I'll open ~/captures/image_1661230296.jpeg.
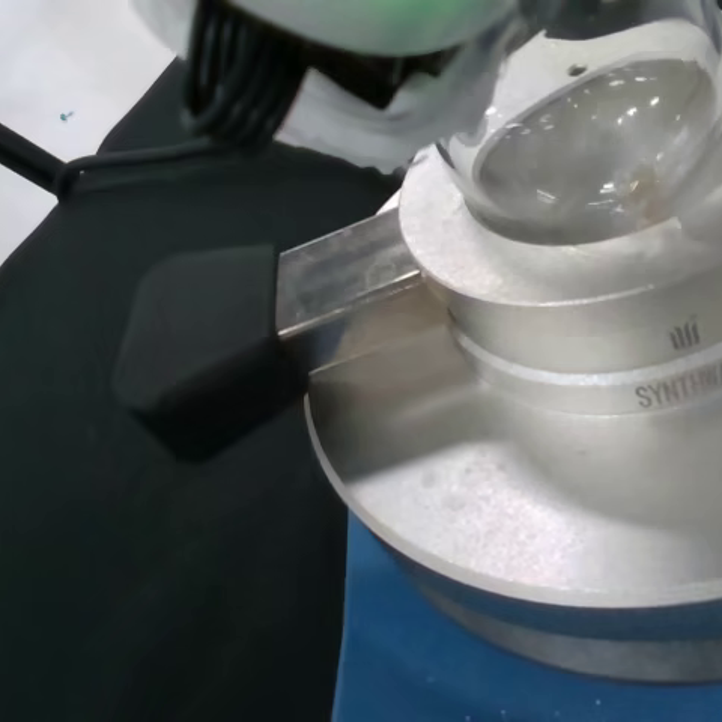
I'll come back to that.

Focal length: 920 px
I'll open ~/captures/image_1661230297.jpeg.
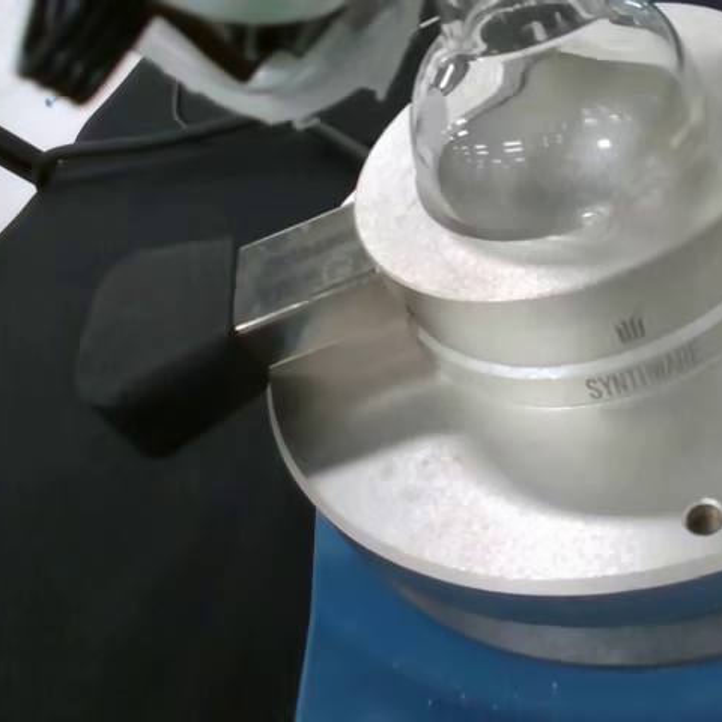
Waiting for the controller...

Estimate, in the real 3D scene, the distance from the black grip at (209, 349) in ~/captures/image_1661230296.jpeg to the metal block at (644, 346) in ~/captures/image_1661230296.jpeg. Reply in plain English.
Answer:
The black grip at (209, 349) in ~/captures/image_1661230296.jpeg and the metal block at (644, 346) in ~/captures/image_1661230296.jpeg are 77 millimetres apart.
